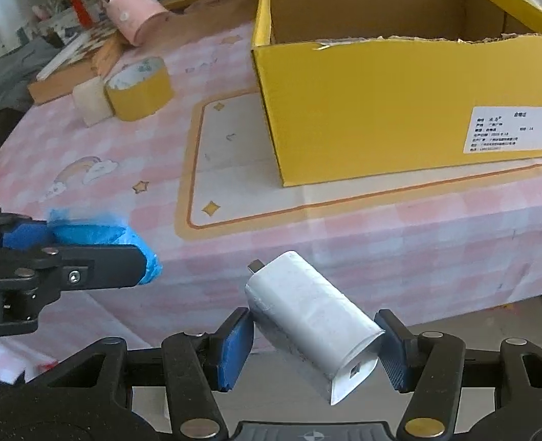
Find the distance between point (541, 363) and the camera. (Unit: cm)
Roughly 6 centimetres
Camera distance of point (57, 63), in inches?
Roughly 21 inches
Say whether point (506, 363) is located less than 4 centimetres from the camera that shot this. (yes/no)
No
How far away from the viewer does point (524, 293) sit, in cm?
Roughly 34 centimetres
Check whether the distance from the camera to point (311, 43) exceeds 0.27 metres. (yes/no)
No
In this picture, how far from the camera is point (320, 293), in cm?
Roughly 12 centimetres
